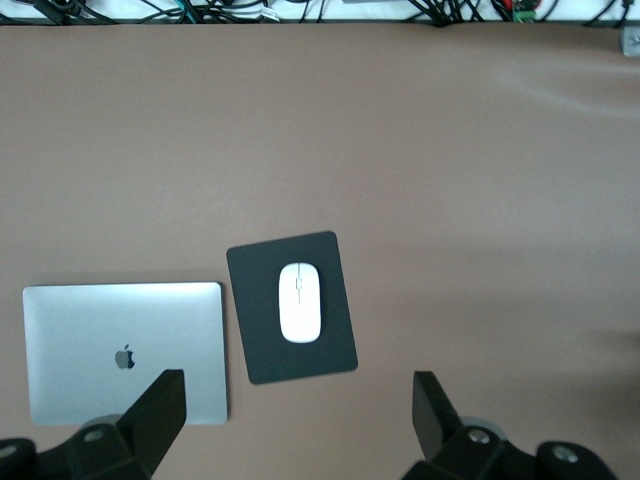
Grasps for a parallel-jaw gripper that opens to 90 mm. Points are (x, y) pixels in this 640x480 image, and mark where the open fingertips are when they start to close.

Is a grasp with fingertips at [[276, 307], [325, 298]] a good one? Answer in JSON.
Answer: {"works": true}

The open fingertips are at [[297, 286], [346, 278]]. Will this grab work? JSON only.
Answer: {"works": false, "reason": "finger_hits_object"}

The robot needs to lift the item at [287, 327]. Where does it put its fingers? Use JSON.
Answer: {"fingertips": [[274, 302], [327, 301]]}

